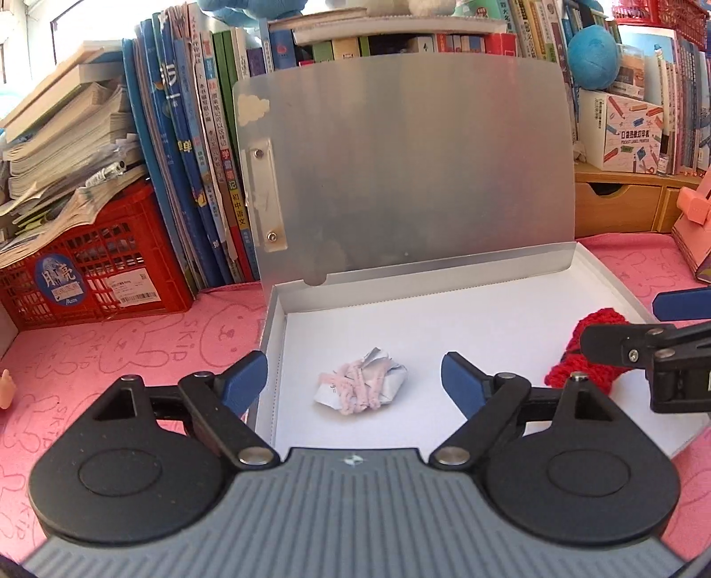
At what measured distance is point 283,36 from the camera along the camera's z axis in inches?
9.19

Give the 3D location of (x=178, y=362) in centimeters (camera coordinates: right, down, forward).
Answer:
(-15.6, 7.3, 25.8)

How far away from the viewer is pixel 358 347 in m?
0.25

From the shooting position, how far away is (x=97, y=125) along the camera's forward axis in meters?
0.20

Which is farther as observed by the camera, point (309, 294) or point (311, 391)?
point (309, 294)

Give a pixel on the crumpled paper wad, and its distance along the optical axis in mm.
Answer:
(362, 385), 204 mm

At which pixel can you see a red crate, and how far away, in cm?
(89, 266), 28.7 cm

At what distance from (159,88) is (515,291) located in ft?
1.21

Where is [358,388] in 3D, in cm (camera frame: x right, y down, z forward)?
(0.2, 7.0, 20.4)

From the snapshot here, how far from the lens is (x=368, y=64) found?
24.2cm

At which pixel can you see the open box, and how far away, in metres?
(449,319), 0.262 metres

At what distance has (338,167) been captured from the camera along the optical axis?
27.1 centimetres

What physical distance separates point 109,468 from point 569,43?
0.47 metres

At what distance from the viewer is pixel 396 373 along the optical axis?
8.27 inches

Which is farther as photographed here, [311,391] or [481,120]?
[481,120]

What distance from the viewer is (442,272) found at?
28.2cm

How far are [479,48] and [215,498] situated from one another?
14.21 inches

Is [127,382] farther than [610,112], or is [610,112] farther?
[610,112]

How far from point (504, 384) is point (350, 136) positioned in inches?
9.26

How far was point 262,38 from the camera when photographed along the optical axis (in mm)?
230
